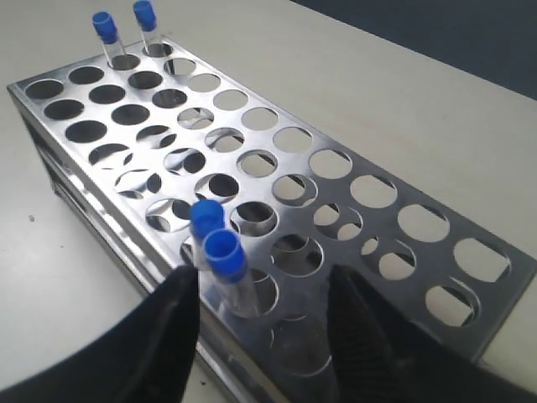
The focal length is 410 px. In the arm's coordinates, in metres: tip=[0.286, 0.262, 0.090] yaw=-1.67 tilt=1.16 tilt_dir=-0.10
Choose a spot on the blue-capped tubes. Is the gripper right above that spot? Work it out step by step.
Blue-capped tubes: at (225, 254)
Spot straight below the gripper: (262, 339)
Offset right in the image ≈ -0.012 m
Offset up in the image ≈ 0.013 m
Image right, in the arm's axes = (cos(yaw), sin(yaw)) = (cos(-1.67), sin(-1.67)) = (-0.099, -0.995)
Image up, in the arm's axes = (-sin(yaw), cos(yaw)) = (0.995, -0.099)
Move = offset right × image right + offset up × image up = -0.012 × (-0.099, -0.995) + 0.013 × (0.995, -0.099) = (0.014, 0.011) m
Goal = tip + move = (0.286, 0.262) + (0.014, 0.011) = (0.300, 0.273) m
Distance to move = √(0.014² + 0.011²) = 0.018 m
Lined up (within 0.02 m)? 0.018 < 0.02, so yes
